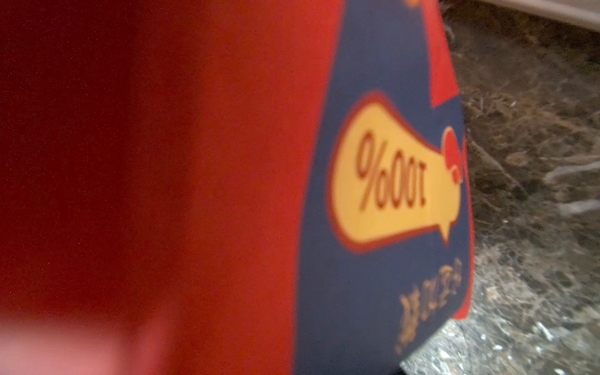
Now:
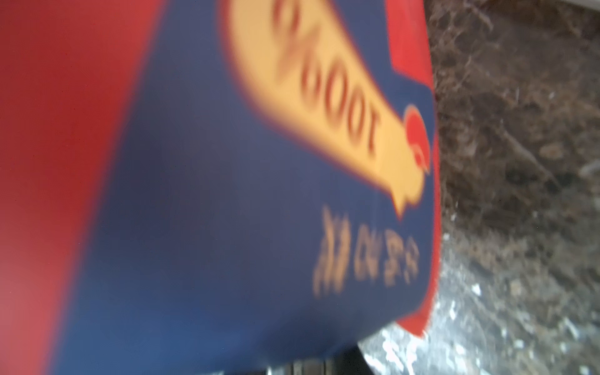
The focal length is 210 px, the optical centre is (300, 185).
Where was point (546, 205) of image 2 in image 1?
[514, 212]
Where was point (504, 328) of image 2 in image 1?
[483, 333]
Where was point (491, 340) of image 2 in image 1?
[472, 345]
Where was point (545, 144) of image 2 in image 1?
[510, 152]
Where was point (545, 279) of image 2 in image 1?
[518, 284]
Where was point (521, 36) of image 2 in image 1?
[482, 44]
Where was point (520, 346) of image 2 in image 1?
[499, 348]
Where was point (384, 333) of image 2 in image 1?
hidden
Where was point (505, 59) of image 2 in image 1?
[468, 68]
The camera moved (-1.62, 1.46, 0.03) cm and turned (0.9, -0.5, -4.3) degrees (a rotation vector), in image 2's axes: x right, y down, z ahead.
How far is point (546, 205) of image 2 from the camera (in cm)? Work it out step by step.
Match in image 1: (514, 212)
Lens distortion: small
With the camera's turn undone = (514, 212) rotated by (-0.9, 0.5, 4.3) degrees = (516, 232)
Disparity in x = 516 - 546 = -30 px
Pixels from centre = 516 - 300 = 216 px
Depth = (focal length × move right - pixels from centre × move ahead) / disparity = (210 × (-1.62) - 216 × 0.03) / (-30) = (-340.2 - 6.48) / (-30) = -346.68 / (-30) = 11.6 cm
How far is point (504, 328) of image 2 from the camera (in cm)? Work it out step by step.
Match in image 1: (483, 333)
Lens distortion: small, but non-square pixels can throw off triangulation
Depth by eye ≈ 12.6 cm
